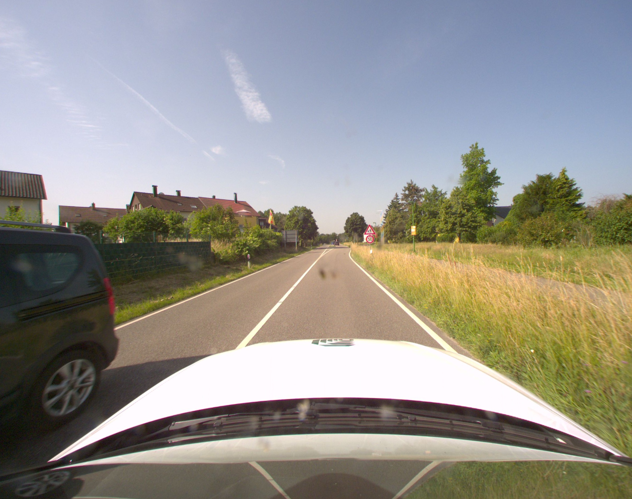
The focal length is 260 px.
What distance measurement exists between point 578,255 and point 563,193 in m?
24.6

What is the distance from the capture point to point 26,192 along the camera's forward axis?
30.7 m

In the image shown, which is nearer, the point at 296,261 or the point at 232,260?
the point at 232,260

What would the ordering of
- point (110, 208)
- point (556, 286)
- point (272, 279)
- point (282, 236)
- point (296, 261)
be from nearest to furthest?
point (556, 286) < point (272, 279) < point (296, 261) < point (282, 236) < point (110, 208)

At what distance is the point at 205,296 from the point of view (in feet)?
27.2

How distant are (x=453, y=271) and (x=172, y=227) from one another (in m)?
31.9

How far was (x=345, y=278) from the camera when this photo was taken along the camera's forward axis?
10.8 m

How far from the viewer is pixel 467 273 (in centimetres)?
512

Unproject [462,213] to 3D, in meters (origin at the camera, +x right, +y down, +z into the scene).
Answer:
(18.23, -4.42, 30.96)

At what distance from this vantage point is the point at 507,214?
155 feet

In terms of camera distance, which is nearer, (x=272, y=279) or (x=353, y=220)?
(x=272, y=279)

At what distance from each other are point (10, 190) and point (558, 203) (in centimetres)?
6188

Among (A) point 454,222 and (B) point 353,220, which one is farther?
(B) point 353,220

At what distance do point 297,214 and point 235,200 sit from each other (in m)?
14.3

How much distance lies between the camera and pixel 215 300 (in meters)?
7.58

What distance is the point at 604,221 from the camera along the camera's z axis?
533 inches

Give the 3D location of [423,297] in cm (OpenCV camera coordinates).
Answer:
(238, 105, 561)

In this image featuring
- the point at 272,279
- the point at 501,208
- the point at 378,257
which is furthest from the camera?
the point at 501,208

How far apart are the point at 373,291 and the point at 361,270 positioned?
5812 mm

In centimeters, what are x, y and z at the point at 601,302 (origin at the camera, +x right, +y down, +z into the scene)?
(331, 61, 284)

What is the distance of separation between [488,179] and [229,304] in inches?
2041

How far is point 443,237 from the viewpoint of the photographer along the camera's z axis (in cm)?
3948

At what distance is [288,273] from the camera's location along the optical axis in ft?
44.1
